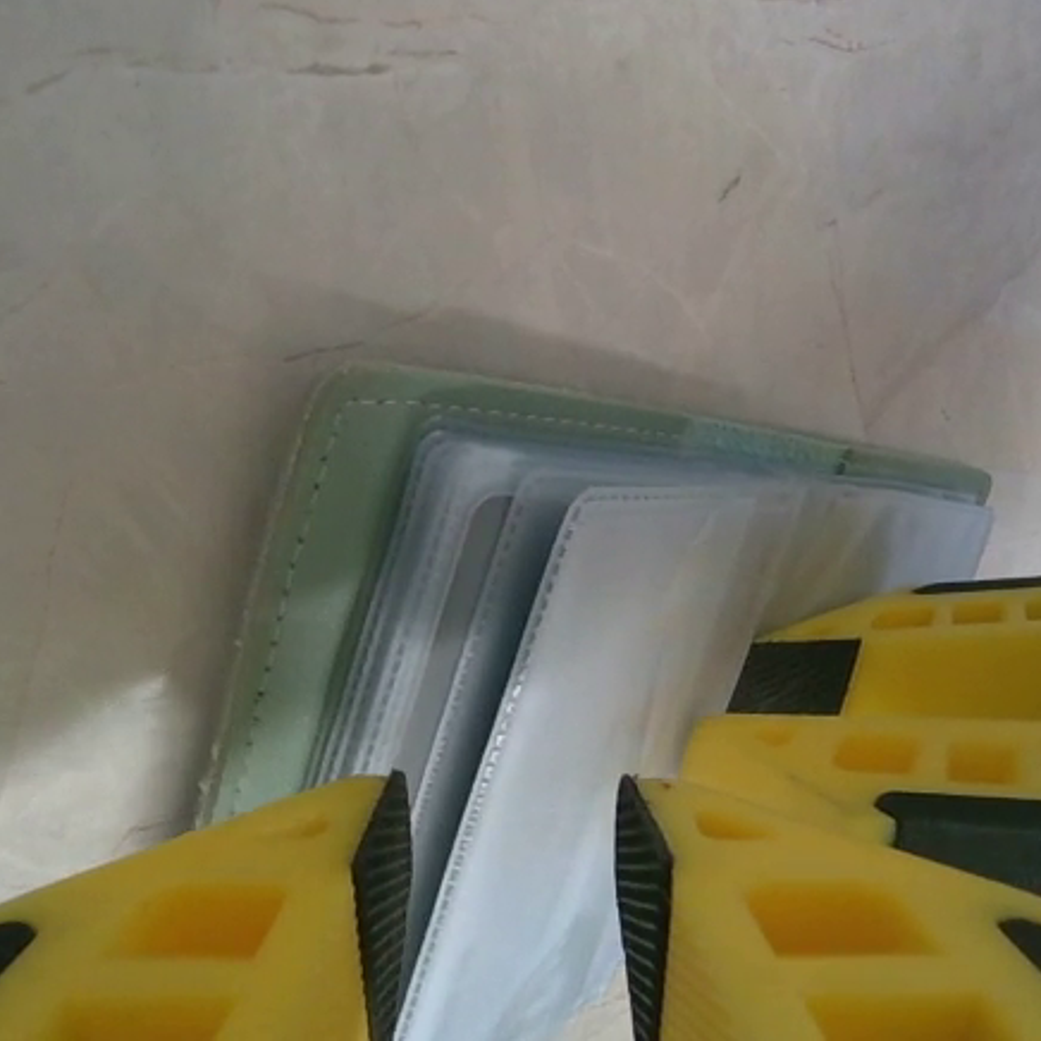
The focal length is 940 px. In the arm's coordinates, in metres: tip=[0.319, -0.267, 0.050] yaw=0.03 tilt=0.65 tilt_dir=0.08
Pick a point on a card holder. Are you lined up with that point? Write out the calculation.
Card holder: at (294, 610)
Spot straight below the gripper: (404, 719)
Gap right in the image ≈ -0.009 m
Gap up in the image ≈ 0.014 m
Image right, in the arm's axes = (cos(yaw), sin(yaw)) = (cos(0.03), sin(0.03)) = (1.000, 0.030)
Image up, in the arm's axes = (-sin(yaw), cos(yaw)) = (-0.030, 1.000)
Move = gap right × image right + gap up × image up = -0.009 × (1.000, 0.030) + 0.014 × (-0.030, 1.000) = (-0.009, 0.014) m
New position = tip + move = (0.319, -0.267) + (-0.009, 0.014) = (0.310, -0.253) m
Distance to move = √((-0.009)² + 0.014²) = 0.017 m
Lined up (within 0.02 m)? 0.017 < 0.02, so yes
